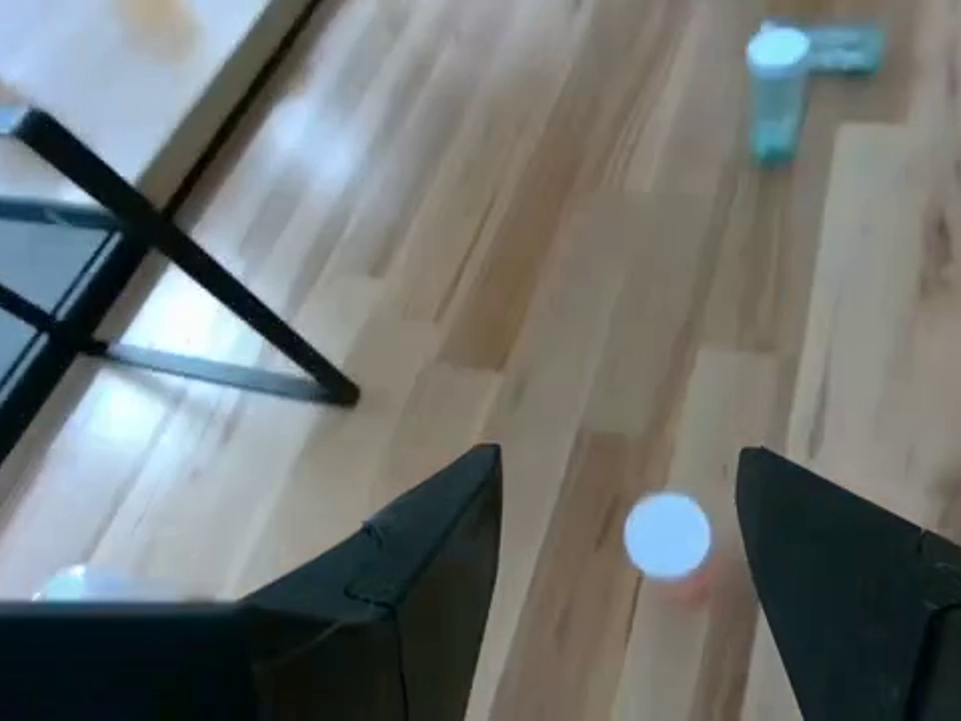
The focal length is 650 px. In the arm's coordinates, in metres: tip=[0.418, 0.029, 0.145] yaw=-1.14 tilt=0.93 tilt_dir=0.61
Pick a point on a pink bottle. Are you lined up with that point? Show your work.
Pink bottle: pixel (667, 541)
Spot straight below the gripper: (702, 636)
Error right in the picture: about -0.004 m
Error up in the picture: about 0.017 m
Picture right, in the arm's axes = (cos(yaw), sin(yaw)) = (cos(-1.14), sin(-1.14)) = (0.418, -0.909)
Picture up, in the arm's axes = (-sin(yaw), cos(yaw)) = (0.909, 0.418)
Move = error right * picture right + error up * picture up = -0.004 * (0.418, -0.909) + 0.017 * (0.909, 0.418) = (0.014, 0.011) m
Target = tip + move = (0.418, 0.029) + (0.014, 0.011) = (0.432, 0.040) m
Length of the move = sqrt(0.014^2 + 0.011^2) = 0.018 m
Lined up (within 0.02 m)? 0.018 < 0.02, so yes
